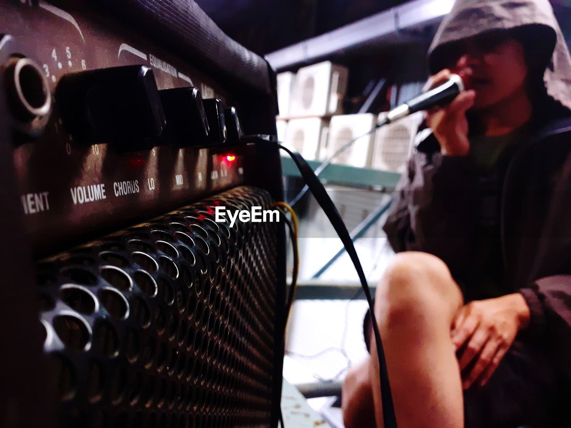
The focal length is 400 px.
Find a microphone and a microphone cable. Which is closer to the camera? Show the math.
Microphone: at (428, 99), depth ≈ 77.7 cm
Microphone cable: at (333, 156), depth ≈ 92.1 cm
Compare the depths: 77.7 < 92.1
Closer: microphone
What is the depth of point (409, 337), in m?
0.63
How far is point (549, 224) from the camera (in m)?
0.67
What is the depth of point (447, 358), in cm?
63.3
